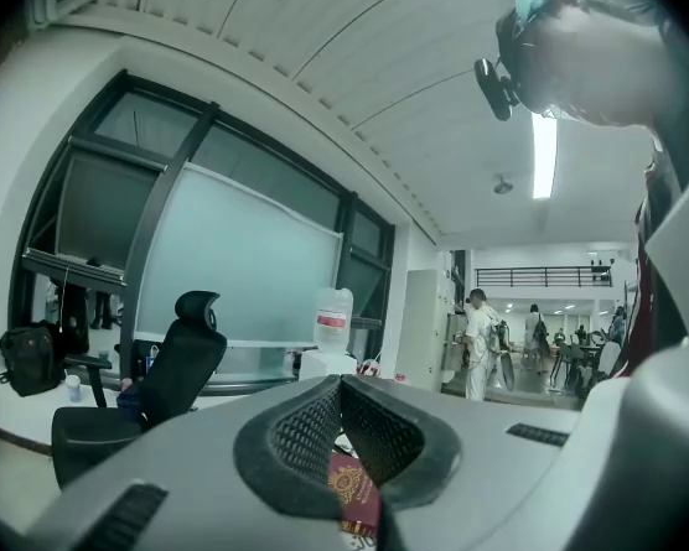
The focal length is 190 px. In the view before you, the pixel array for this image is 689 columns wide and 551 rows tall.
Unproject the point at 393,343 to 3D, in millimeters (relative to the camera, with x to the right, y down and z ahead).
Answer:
(638, 874, 2292)

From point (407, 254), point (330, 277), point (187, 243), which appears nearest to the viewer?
point (187, 243)

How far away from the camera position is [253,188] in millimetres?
1468

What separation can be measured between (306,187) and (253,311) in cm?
136.1

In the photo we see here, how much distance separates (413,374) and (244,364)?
1850mm

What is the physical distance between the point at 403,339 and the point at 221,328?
199.3 cm

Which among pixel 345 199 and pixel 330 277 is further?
pixel 345 199

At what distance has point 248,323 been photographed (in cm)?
134.1

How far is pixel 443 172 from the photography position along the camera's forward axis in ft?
6.30

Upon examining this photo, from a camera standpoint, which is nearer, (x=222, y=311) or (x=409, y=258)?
(x=222, y=311)

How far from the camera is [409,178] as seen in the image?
2.15m

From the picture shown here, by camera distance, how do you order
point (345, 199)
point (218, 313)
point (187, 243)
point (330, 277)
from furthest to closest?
point (345, 199)
point (330, 277)
point (218, 313)
point (187, 243)

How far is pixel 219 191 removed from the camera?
1199 mm

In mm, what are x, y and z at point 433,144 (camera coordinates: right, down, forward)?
(888, -1313, 1586)

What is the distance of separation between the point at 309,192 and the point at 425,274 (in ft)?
5.50

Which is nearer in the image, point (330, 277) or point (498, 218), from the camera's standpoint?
point (330, 277)

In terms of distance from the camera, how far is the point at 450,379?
8.481 ft

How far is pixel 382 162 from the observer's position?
6.483 ft

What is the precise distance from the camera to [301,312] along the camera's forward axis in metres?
1.71

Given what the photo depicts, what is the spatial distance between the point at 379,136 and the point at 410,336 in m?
2.24

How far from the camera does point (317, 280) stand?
6.085 feet

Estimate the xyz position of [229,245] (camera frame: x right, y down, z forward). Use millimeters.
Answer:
(-856, -233, 1262)

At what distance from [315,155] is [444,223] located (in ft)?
7.73
